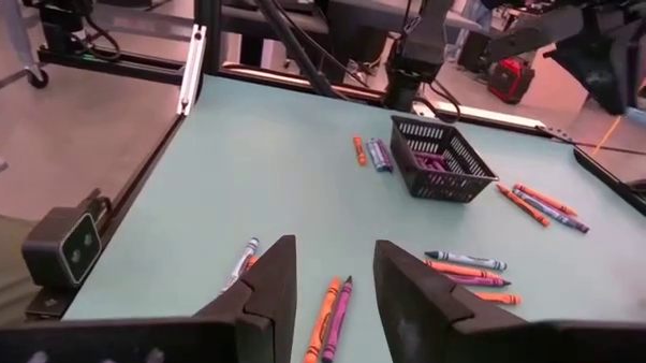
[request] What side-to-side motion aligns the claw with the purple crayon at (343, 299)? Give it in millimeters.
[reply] Maybe 20 millimeters to the right.
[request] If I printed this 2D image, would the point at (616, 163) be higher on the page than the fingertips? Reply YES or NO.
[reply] YES.
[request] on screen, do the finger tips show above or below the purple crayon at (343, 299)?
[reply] The finger tips appear above the purple crayon at (343, 299) in the image.
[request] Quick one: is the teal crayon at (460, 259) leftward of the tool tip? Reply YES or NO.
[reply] NO.
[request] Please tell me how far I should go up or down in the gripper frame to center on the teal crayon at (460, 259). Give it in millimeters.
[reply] Move the gripper 138 millimeters down.
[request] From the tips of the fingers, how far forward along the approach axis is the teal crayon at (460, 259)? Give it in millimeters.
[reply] 228 millimeters from the fingertips.
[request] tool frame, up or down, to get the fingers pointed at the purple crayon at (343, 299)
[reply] It's down.
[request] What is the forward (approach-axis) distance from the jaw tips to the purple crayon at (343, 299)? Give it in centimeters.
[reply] Close to 15.5 centimeters.
